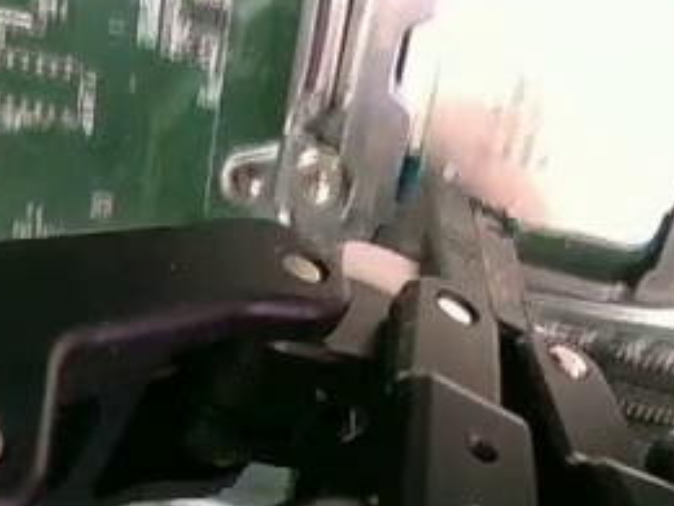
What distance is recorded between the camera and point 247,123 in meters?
0.173

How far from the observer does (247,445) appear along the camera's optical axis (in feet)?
0.353

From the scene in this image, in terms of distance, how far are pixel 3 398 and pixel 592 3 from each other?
0.106 metres

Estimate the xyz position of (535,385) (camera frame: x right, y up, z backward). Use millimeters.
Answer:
(23, -15, -117)

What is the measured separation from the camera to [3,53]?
0.177 m

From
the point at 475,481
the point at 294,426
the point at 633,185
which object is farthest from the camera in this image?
the point at 633,185

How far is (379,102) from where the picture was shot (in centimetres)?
16.1

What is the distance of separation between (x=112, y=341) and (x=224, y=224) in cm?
2.7

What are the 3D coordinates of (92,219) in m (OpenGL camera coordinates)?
(-0.044, 0.006, -0.187)

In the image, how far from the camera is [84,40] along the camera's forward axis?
0.173 m

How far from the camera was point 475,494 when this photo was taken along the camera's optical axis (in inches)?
3.30

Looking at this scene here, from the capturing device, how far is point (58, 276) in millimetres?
91

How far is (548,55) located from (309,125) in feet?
0.128

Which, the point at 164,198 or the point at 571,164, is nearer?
the point at 571,164

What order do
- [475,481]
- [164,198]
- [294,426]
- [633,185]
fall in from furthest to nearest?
[164,198]
[633,185]
[294,426]
[475,481]

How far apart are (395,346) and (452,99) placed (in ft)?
0.199

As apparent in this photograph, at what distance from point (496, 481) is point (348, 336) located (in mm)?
29

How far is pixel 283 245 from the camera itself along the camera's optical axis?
0.113 metres

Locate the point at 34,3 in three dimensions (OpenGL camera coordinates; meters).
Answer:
(-0.050, 0.041, -0.172)

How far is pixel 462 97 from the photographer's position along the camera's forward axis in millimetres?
157

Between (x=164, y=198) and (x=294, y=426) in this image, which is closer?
(x=294, y=426)
